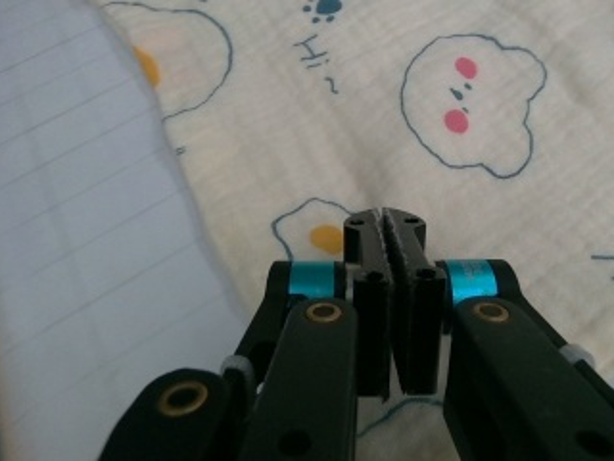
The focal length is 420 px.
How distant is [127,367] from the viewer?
4.54 inches

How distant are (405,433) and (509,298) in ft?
0.110

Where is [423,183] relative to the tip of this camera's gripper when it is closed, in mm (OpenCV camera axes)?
(17, -20, 9)

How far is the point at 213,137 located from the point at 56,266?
0.063 m

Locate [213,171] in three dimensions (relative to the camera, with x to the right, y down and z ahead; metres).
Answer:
(-0.030, -0.019, 0.137)

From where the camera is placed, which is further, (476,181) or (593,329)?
(476,181)

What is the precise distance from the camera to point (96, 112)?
160mm

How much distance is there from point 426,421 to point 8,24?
0.765 feet

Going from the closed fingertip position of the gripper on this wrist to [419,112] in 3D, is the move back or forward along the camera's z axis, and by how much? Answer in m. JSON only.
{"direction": "forward", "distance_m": 0.020}

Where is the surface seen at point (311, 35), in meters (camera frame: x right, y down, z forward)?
(0.002, -0.073, 0.155)

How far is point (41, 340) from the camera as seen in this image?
0.407 ft

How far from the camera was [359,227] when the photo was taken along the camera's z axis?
92 millimetres

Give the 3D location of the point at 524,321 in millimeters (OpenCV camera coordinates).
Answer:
(35, 15, 64)

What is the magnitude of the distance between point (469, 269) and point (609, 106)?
0.084 meters

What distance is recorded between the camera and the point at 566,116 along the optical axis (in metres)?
0.120

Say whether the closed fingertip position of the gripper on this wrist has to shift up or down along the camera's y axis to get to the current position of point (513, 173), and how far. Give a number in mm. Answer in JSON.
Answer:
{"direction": "up", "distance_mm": 23}

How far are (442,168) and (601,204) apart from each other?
44 mm

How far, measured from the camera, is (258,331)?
0.075m

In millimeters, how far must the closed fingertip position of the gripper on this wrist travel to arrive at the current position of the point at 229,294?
41

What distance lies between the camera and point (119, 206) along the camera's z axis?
0.139m

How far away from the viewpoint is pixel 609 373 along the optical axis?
0.296 ft

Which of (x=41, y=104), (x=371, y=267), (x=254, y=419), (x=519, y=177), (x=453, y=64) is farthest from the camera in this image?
(x=41, y=104)

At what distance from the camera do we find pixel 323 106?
14.0 centimetres

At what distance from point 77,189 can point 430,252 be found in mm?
118

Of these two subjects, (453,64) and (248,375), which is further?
(453,64)

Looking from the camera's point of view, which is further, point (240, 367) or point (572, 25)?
point (572, 25)

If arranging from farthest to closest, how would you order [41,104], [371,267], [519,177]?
[41,104], [519,177], [371,267]
